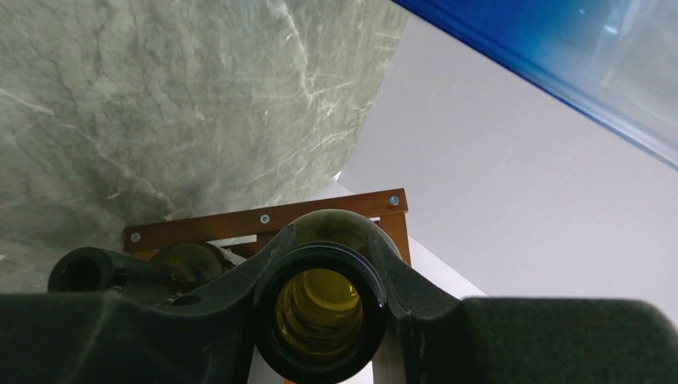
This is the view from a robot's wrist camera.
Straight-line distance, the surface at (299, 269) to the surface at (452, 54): 18.8in.
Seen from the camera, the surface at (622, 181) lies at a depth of 17.8in.
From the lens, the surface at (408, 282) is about 3.4in away.
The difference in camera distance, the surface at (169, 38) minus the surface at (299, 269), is 4.4in.
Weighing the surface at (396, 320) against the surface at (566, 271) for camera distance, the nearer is the surface at (396, 320).
